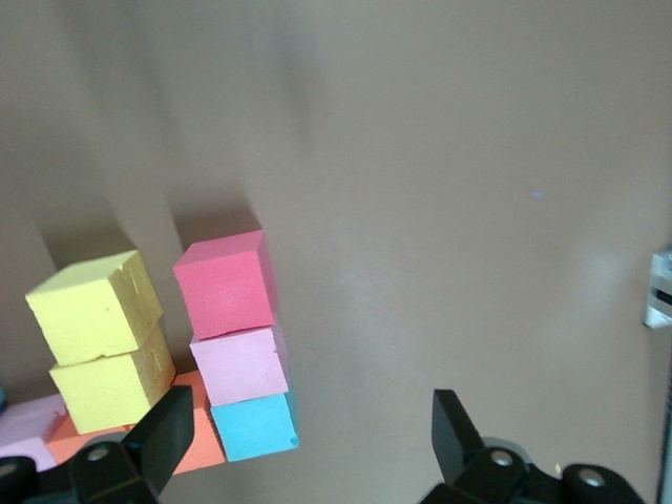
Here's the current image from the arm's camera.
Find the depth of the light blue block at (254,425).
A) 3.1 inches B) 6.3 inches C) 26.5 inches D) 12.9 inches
D

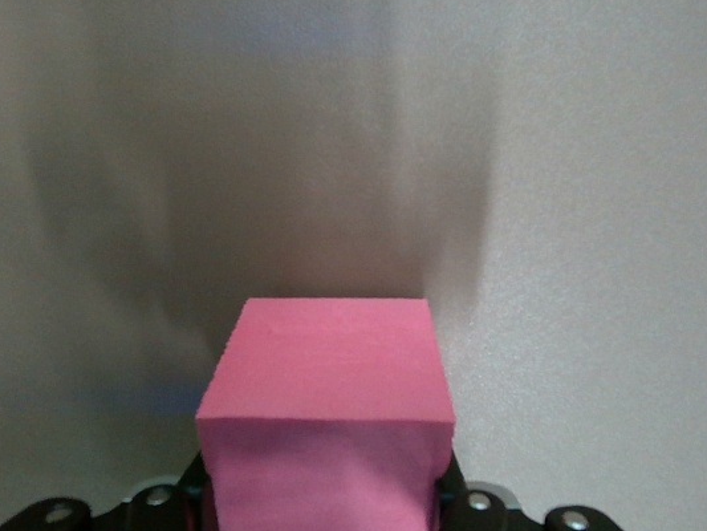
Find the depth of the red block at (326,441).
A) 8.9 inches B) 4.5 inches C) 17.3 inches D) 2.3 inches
B

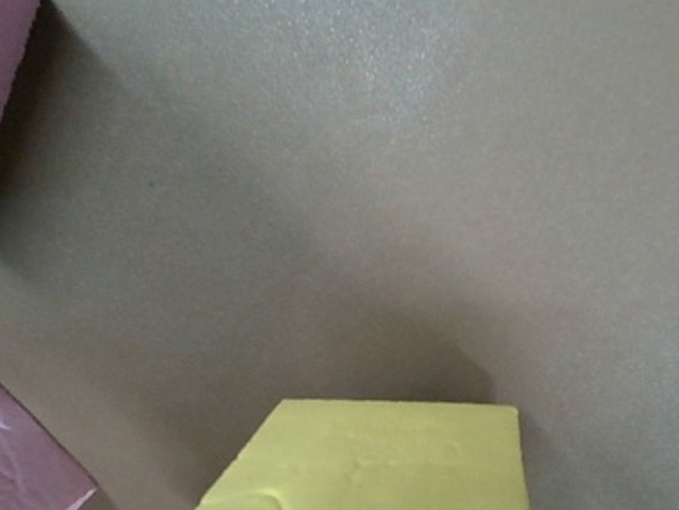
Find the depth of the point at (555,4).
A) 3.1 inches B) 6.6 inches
B

